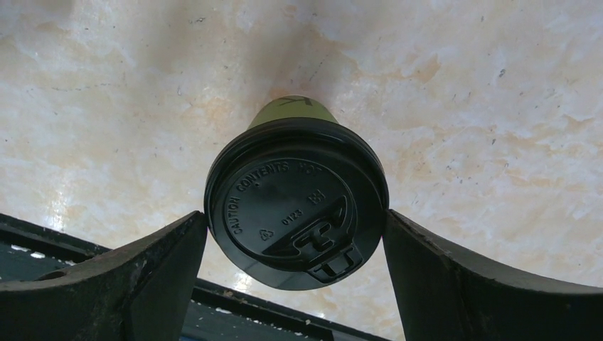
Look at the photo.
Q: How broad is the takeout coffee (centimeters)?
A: 8.3
